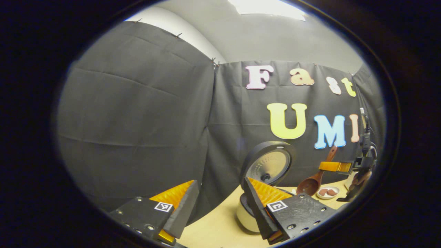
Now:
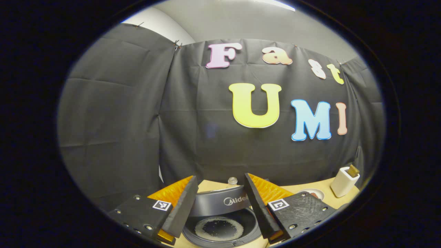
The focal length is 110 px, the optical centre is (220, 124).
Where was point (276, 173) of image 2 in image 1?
[302, 175]
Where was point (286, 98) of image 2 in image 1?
[310, 114]
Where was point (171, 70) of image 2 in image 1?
[216, 87]
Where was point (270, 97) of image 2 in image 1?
[299, 114]
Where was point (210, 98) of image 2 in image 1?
[253, 114]
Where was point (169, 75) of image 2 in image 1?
[214, 92]
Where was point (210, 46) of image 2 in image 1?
[247, 67]
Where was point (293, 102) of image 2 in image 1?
[315, 117]
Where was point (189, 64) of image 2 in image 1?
[232, 84]
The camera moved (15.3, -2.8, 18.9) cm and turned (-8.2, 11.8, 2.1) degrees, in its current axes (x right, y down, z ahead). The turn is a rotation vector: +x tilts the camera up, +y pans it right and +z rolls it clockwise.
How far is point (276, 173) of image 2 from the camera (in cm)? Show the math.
Match in image 1: (302, 175)
Lens distortion: too large to triangulate
Depth by eye ≈ 62.8 cm
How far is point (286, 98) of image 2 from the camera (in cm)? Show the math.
Match in image 1: (310, 114)
Lens distortion: too large to triangulate
Depth by eye ≈ 63.6 cm
